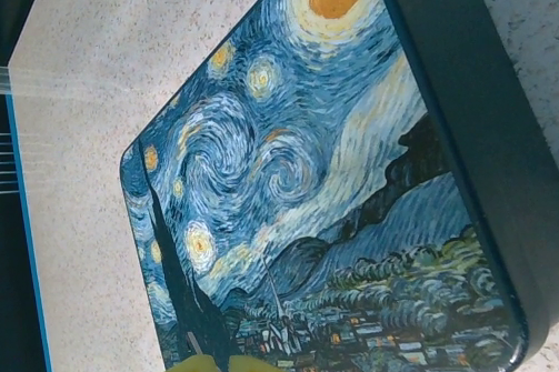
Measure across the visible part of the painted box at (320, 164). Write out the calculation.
True size ≈ 19.0 cm
Edge pixels: (121, 168), (551, 161)
Size in pixels = sqrt((551 - 121)^2 + (168 - 161)^2) = 430 px
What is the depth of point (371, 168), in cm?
11.8
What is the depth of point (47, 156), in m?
0.618
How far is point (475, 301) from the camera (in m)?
0.100
